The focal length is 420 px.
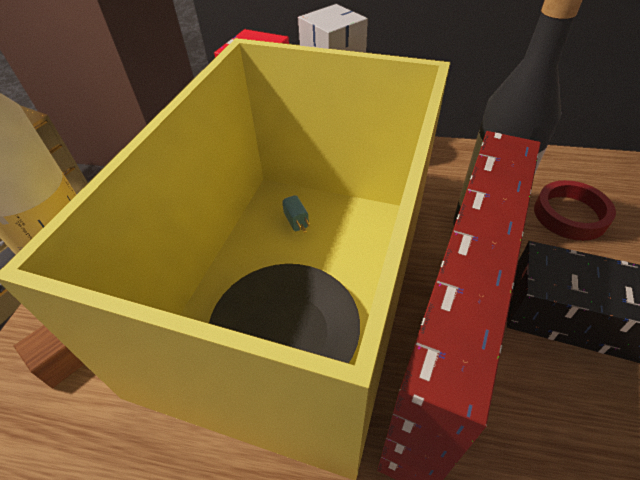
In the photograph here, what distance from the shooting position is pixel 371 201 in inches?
24.94

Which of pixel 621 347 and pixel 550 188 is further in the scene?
pixel 550 188

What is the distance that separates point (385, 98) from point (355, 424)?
1.231 ft

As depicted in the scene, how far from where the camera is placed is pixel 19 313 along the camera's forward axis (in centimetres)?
52.6

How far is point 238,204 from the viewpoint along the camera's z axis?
606 mm

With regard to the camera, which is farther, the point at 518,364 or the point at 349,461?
the point at 518,364

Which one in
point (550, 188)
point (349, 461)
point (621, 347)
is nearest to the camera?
point (349, 461)

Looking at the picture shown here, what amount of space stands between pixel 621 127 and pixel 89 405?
1128mm

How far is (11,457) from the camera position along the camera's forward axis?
16.36 inches

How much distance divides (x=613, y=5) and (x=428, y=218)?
57.5cm

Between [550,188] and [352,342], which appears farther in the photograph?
[550,188]

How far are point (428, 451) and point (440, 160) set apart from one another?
501 millimetres

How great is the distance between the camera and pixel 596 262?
0.462 m

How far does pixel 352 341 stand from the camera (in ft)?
1.513

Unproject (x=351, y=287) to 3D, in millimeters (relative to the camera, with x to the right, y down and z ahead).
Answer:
(40, 60, 532)

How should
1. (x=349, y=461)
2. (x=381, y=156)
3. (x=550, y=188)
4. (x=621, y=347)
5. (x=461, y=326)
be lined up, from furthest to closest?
(x=550, y=188) > (x=381, y=156) > (x=621, y=347) > (x=349, y=461) > (x=461, y=326)

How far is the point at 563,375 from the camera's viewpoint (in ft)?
1.480

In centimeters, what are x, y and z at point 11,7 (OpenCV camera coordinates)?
(-118.2, -89.1, 161.2)

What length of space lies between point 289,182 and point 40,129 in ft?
4.278

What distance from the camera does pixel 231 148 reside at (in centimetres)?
55.0

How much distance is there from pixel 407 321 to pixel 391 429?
209 millimetres

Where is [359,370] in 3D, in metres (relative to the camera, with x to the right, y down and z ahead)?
(0.022, 0.072, 0.233)

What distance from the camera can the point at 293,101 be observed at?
55.0 cm
